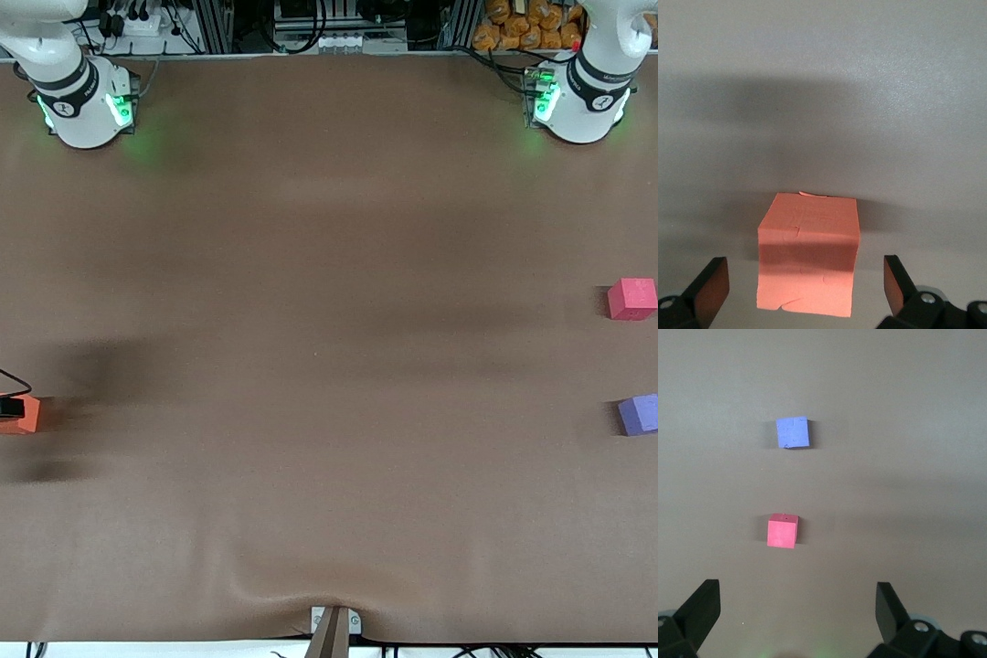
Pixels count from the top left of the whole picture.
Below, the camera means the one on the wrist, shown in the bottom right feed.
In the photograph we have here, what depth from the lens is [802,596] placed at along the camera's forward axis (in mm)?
665

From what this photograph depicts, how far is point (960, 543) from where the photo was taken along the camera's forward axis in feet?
2.112

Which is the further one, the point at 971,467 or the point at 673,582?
the point at 673,582

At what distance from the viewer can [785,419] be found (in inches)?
20.94

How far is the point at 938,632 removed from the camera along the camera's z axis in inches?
4.07

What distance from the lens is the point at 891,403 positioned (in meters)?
0.585

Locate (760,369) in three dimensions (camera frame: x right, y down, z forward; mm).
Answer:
(-134, -268, 568)

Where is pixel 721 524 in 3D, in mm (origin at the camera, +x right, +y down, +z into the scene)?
(-243, 75, 629)

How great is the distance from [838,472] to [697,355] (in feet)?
1.299

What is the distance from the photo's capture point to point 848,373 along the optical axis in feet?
1.877

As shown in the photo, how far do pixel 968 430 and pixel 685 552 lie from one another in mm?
722

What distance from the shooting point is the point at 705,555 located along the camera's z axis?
2.110 feet

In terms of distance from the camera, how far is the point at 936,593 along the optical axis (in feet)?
2.187

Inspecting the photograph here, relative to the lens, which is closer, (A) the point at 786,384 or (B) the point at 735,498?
(A) the point at 786,384

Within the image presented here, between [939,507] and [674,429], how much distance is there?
63.4 cm

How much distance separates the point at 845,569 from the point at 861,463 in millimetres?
260

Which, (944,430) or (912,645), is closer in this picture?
(912,645)
